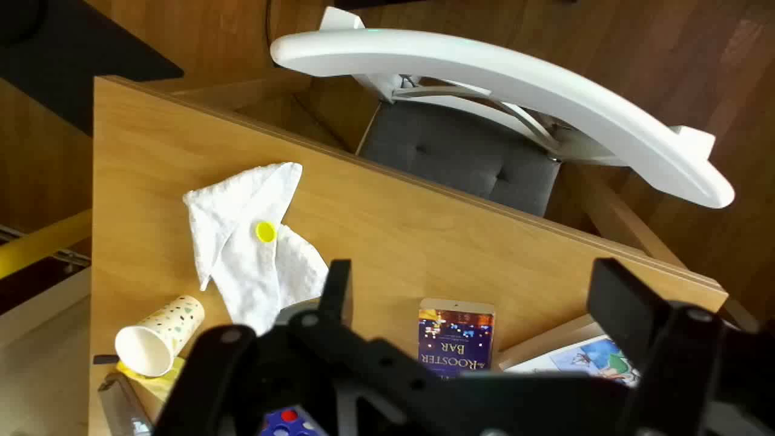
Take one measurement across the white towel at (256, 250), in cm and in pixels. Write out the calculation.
True size: about 16.6 cm
Edge pixels: (196, 266), (303, 239)
Apparent size = sqrt((303 - 196)^2 + (266 - 239)^2) = 110 px
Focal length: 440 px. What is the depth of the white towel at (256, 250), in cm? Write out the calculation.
Depth = focal length * true size / apparent size = 440 * 16.6 / 110 = 66.4 cm
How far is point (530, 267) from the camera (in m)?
0.606
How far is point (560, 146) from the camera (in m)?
0.709
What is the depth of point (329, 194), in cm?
61.9
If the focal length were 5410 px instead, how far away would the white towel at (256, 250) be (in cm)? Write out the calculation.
Depth = focal length * true size / apparent size = 5410 * 16.6 / 110 = 816.4 cm
